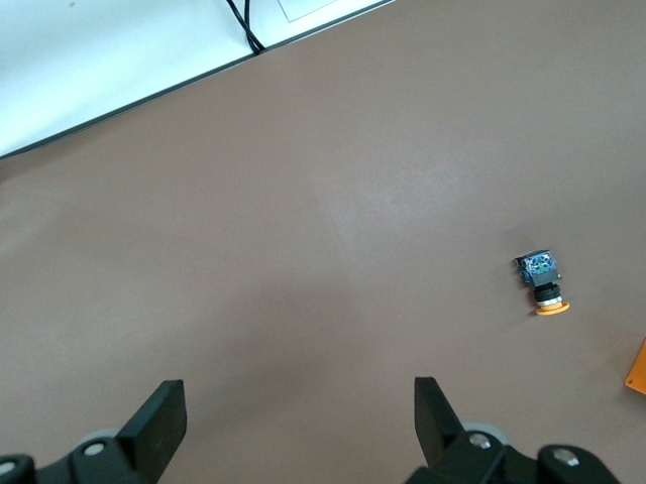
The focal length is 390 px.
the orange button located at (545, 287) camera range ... 48.3cm
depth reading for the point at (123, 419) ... 51.6cm
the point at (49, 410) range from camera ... 51.9cm
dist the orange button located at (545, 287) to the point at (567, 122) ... 22.1cm
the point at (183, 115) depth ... 52.2cm
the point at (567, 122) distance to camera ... 50.9cm
